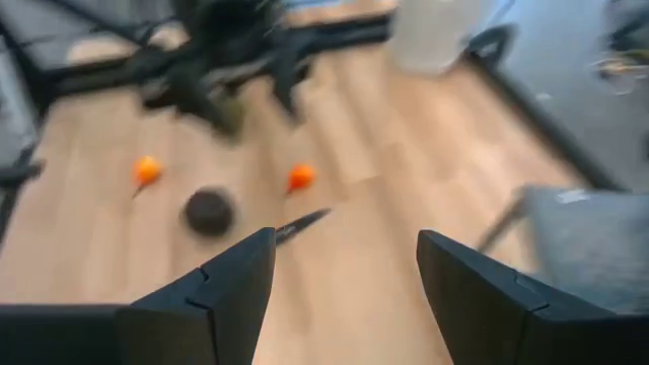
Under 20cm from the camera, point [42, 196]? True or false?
False
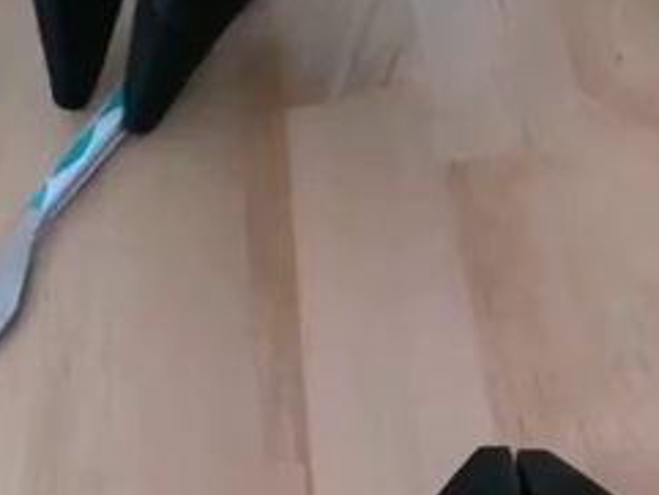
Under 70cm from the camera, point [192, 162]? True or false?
True
